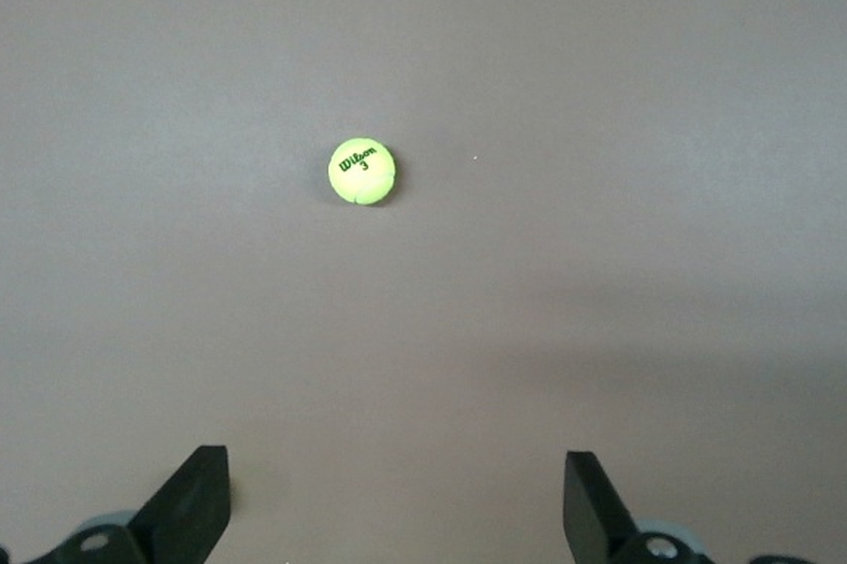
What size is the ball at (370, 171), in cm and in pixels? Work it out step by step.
Real span ≈ 7.1 cm
Edge pixels: (327, 171), (396, 171)
Span in the image = 396 - 327 = 69 px
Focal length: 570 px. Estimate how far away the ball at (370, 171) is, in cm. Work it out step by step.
Depth = focal length · real span / span in the image = 570 · 7.1 / 69 = 58.7 cm
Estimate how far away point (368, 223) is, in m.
0.644
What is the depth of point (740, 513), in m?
0.678
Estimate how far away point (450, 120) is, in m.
0.629
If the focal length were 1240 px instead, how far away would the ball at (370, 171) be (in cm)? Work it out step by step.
Depth = focal length · real span / span in the image = 1240 · 7.1 / 69 = 127.6 cm
